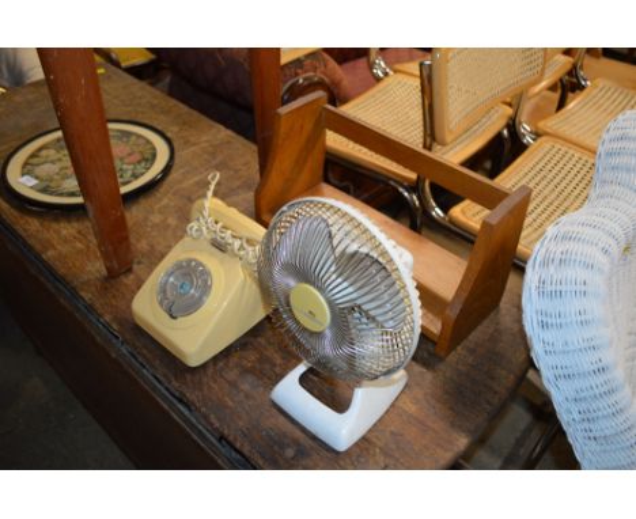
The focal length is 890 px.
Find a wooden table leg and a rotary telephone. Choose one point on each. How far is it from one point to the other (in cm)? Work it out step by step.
Wooden table leg: at (90, 150), depth ≈ 128.8 cm
Rotary telephone: at (204, 284), depth ≈ 130.9 cm
Difference in the image plane ≈ 25.5 cm
Depth difference = 130.9 - 128.8 = 2.1 cm
Straight-line distance = √(difference in the image plane² + depth difference²) = √(25.5² + 2.1²) = 25.6 cm
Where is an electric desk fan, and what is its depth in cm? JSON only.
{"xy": [340, 311], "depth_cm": 108.4}
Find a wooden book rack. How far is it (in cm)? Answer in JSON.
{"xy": [432, 264], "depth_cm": 141.5}
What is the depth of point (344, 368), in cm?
113.4
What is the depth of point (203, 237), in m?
1.35
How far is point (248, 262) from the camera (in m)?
1.29
